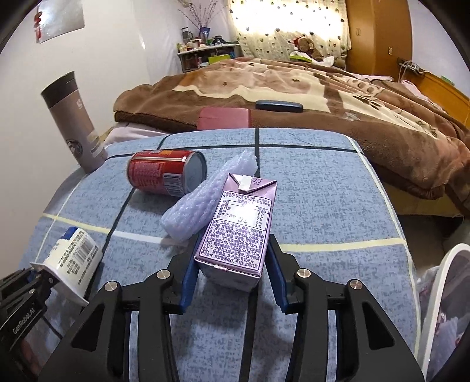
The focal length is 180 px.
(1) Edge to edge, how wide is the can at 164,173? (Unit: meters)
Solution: 0.048 m
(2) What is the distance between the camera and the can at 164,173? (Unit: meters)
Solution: 0.170 m
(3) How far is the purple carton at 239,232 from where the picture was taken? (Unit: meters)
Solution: 0.094 m
